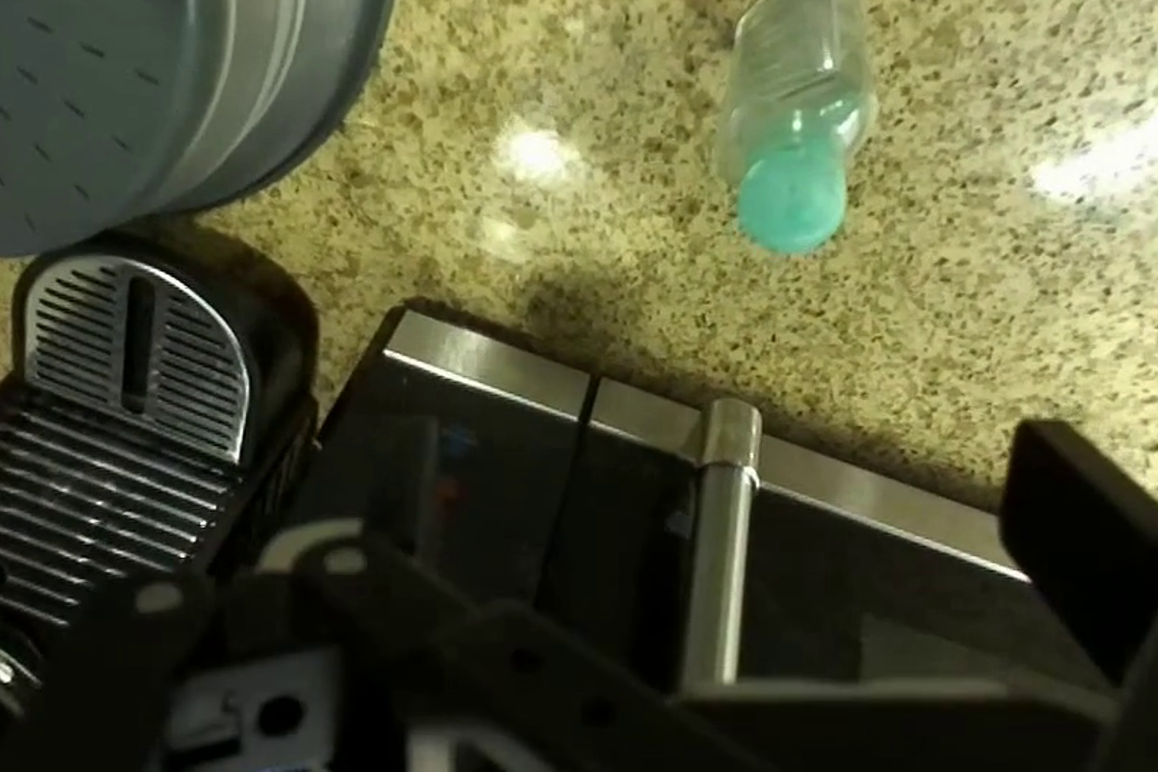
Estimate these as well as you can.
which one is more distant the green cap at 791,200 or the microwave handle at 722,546 microwave handle
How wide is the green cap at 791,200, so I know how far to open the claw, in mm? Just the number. 22
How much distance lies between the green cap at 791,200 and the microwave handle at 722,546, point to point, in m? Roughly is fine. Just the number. 0.11
